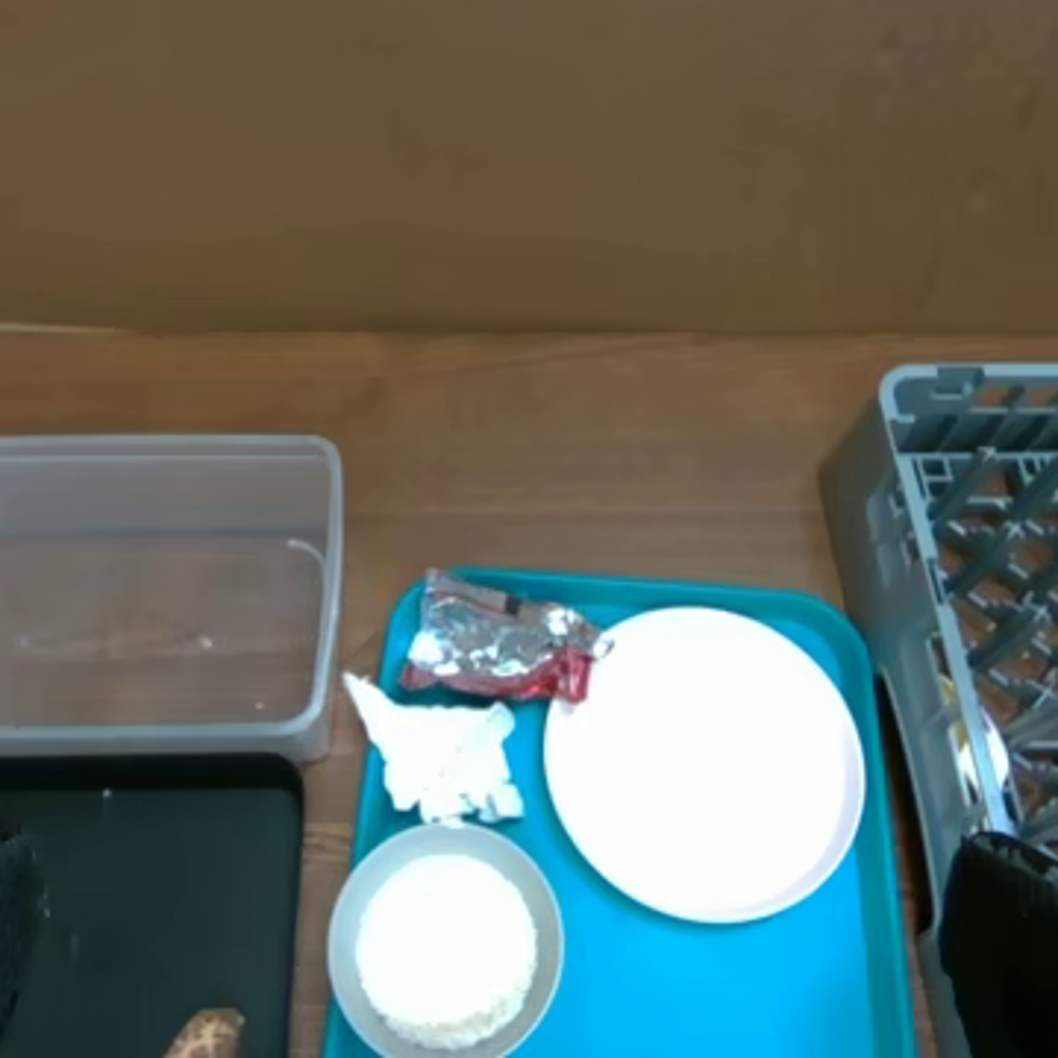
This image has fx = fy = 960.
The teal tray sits 20.3 in from the camera.
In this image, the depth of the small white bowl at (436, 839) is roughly 20.8 in.
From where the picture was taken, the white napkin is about 21.9 in away.
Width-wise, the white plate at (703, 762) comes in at 6.8 in.
